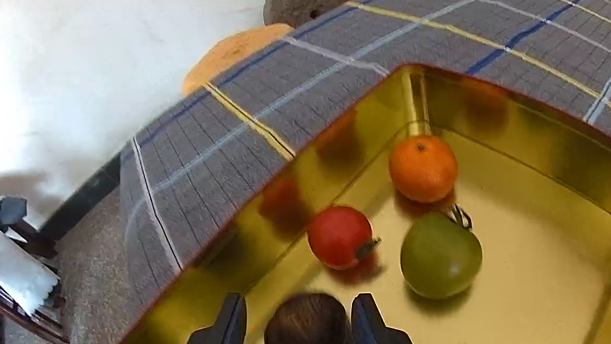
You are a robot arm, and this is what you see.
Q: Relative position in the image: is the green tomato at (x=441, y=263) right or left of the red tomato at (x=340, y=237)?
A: right
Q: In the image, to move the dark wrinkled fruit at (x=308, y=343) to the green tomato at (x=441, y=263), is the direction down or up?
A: up
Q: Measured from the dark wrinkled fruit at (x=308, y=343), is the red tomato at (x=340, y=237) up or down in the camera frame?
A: up
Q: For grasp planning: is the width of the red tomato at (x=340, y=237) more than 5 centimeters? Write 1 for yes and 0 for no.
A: 0
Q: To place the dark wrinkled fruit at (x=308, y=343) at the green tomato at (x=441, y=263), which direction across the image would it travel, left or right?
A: right
